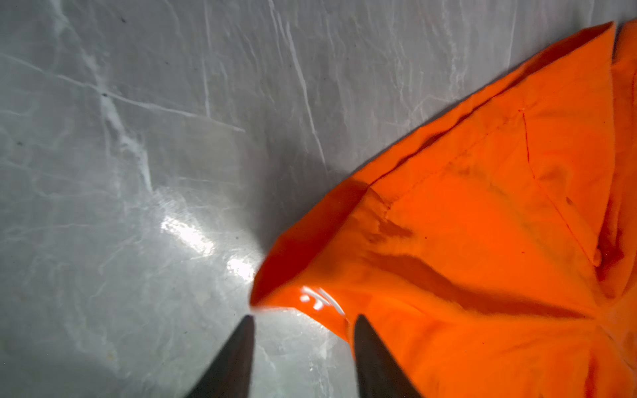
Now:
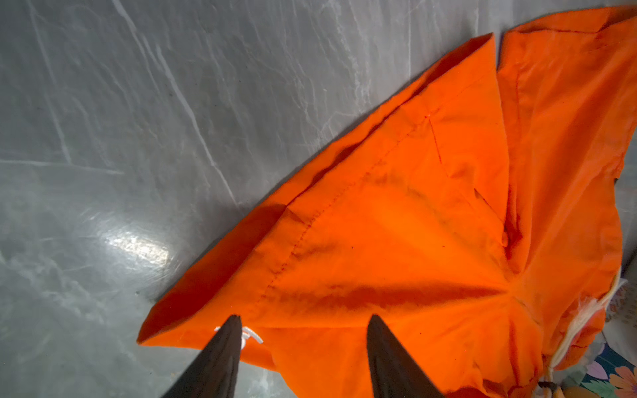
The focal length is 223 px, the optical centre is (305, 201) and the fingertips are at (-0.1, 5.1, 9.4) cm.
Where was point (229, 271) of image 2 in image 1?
[318, 241]
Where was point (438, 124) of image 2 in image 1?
[533, 119]
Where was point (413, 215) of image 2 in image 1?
[494, 212]
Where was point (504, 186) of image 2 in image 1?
[603, 195]
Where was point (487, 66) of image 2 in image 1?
[599, 59]
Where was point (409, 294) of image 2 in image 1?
[479, 298]
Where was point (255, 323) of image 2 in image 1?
[338, 295]
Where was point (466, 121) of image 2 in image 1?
[567, 117]
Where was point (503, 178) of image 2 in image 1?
[603, 187]
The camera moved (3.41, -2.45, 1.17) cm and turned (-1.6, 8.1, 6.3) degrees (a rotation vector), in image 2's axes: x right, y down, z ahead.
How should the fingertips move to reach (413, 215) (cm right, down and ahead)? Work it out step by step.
Match in image 1: (494, 212)
Lens distortion: small
Corrected for the turn = (494, 212) rotated by (1.6, -8.1, -6.3) degrees = (445, 188)
Shift in x = 445 - 413 = 32 px
Pixels from centre = 445 - 305 = 140 px
Depth = (focal length · move right - pixels from centre · move ahead) / shift = (223 · 3.41 - 140 · 1.17) / 32 = (760.43 - 163.8) / 32 = 596.63 / 32 = 18.6 cm
Right of the camera = (x - centre x) · depth / focal length = (413 - 305) · 18.6 / 223 = 9.0 cm
Down from the camera = (y - centre y) · depth / focal length = (215 - 201) · 18.6 / 223 = 1.2 cm
Offset = (right, down, depth) - fingertips = (9.0, 1.2, 18.6) - (-0.1, 5.1, 9.4) = (9.1, -3.9, 9.2) cm
Would closing now pinch that exact spot? no
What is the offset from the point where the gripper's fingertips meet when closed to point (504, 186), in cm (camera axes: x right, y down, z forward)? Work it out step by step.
Match in image 1: (603, 195)
Lens distortion: small
Corrected for the turn = (603, 195) rotated by (1.6, -8.1, -6.3) degrees = (527, 164)
Shift in x = 527 - 504 = 23 px
Pixels from centre = 527 - 305 = 222 px
Depth = (focal length · move right - pixels from centre · move ahead) / shift = (223 · 3.41 - 222 · 1.17) / 23 = (760.43 - 259.74) / 23 = 500.69 / 23 = 21.8 cm
Right of the camera = (x - centre x) · depth / focal length = (504 - 305) · 21.8 / 223 = 19.5 cm
Down from the camera = (y - centre y) · depth / focal length = (186 - 201) · 21.8 / 223 = -1.5 cm
Offset = (right, down, depth) - fingertips = (19.5, -1.5, 21.8) - (-0.1, 5.1, 9.4) = (19.6, -6.6, 12.4) cm
Would closing now pinch that exact spot? no
